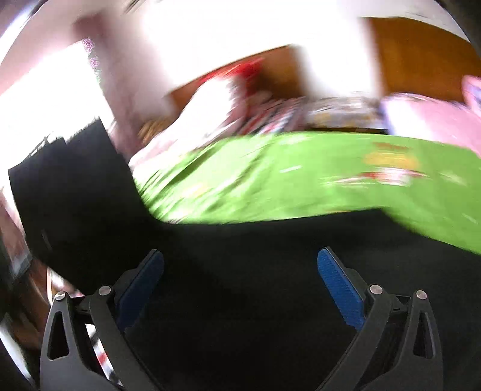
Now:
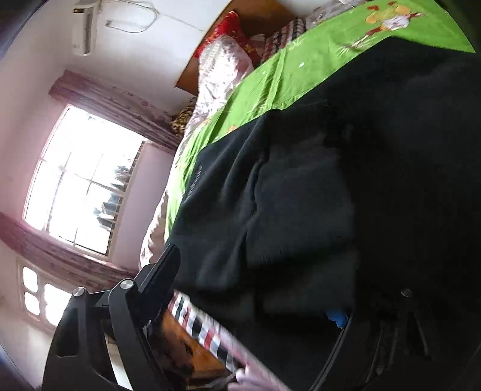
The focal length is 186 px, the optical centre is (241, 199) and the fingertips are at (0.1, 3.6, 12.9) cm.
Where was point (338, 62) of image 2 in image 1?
[317, 192]
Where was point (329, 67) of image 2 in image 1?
[308, 193]
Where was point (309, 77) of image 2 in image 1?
[287, 191]
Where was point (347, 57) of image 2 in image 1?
[327, 193]
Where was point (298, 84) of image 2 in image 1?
[274, 192]
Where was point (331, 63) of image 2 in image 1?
[311, 190]
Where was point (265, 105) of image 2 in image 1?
[236, 191]
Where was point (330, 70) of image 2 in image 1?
[307, 196]
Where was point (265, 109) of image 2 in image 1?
[236, 195]
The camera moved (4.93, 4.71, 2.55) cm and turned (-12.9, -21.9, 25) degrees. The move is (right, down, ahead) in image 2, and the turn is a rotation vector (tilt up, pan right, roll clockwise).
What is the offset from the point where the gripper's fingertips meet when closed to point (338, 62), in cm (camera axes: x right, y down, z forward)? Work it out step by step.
In image 1: (317, 192)
Lens distortion: too large to triangulate
Depth ~ 16.3 cm
Right of the camera ~ 12.4 cm
Down from the camera ~ -17.4 cm
From the fingertips = (right, down, depth) - fingertips = (12.4, -17.4, 16.3) - (0.1, 3.6, 12.9) = (12.3, -21.0, 3.4) cm
Would the fingertips close on that exact spot? no
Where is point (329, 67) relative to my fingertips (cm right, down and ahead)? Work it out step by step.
In image 1: (308, 193)
Lens distortion: too large to triangulate
Depth ~ 17.4 cm
Right of the camera ~ 11.4 cm
Down from the camera ~ -17.0 cm
From the fingertips = (right, down, depth) - fingertips = (11.4, -17.0, 17.4) - (0.1, 3.6, 12.9) = (11.3, -20.6, 4.5) cm
Would the fingertips close on that exact spot? no
